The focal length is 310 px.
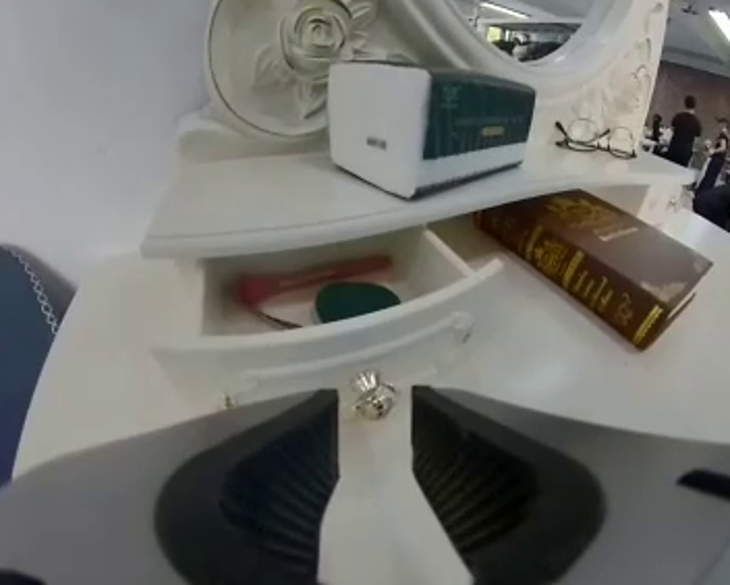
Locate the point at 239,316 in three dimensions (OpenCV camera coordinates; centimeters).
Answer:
(-9.3, 1.9, 22.8)

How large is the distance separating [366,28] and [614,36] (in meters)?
0.376

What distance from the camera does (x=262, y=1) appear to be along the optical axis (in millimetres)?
168

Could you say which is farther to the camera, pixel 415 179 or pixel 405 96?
pixel 415 179

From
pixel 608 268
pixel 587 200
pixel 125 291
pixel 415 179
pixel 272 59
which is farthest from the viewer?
pixel 587 200

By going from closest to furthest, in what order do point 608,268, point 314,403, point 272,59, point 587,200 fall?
point 314,403, point 272,59, point 608,268, point 587,200

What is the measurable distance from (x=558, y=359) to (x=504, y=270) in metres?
0.109

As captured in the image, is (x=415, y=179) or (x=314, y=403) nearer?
(x=314, y=403)

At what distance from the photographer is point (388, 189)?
0.628ft

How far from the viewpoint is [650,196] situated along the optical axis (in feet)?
1.122

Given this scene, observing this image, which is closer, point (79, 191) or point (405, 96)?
point (405, 96)

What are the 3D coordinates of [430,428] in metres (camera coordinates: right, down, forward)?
(0.019, 0.041, 0.091)

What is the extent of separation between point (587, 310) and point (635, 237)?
10.5 centimetres

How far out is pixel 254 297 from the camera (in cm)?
23.5

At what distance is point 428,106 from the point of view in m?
0.145

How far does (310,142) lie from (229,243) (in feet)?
0.514

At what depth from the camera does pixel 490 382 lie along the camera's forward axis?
20.3 centimetres

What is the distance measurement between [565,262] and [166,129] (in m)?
0.383

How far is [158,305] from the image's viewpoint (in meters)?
0.246

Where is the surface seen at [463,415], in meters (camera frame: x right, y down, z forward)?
(0.026, 0.033, 0.080)

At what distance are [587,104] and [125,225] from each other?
24.02 inches

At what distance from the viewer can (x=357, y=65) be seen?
0.532 ft

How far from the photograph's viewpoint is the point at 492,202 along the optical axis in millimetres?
214
